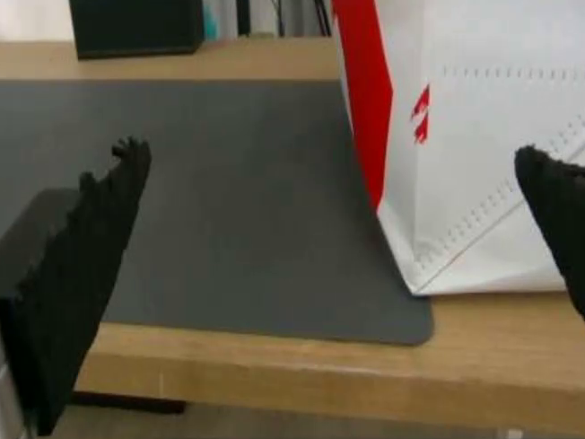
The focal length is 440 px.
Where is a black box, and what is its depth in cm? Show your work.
Position in the image: (148, 13)
Opposite edges: (72, 19), (201, 11)
Size in pixels = sqrt((201 - 72)^2 + (19 - 11)^2) = 129 px
Real size: about 22.1 cm
Distance = focal length * real size / size in pixels = 440 * 22.1 / 129 = 75.4 cm
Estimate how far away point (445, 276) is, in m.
0.272
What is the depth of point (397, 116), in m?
0.255
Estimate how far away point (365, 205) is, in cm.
38.5
